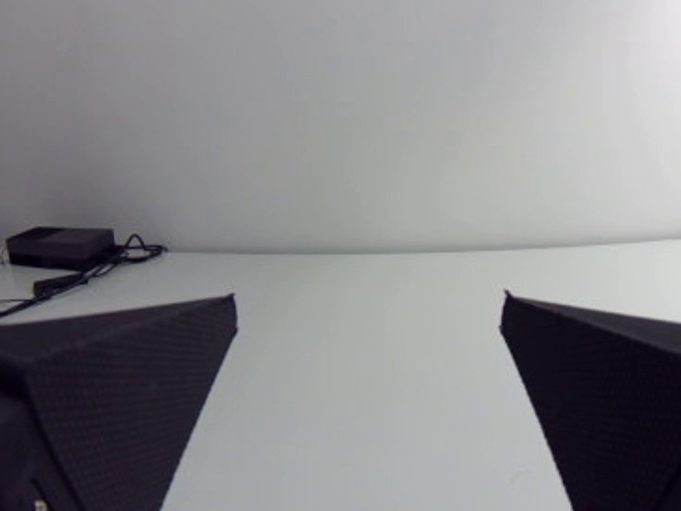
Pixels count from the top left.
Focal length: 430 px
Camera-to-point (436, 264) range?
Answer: 0.730 metres.
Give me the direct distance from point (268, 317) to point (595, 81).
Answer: 0.736 metres.
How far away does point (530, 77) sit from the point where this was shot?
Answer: 0.685 metres.
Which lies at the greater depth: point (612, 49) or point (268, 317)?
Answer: Point (612, 49).
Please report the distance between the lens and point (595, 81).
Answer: 0.675 metres.
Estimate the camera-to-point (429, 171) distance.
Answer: 0.757 metres.
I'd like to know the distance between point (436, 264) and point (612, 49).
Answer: 0.567 metres.
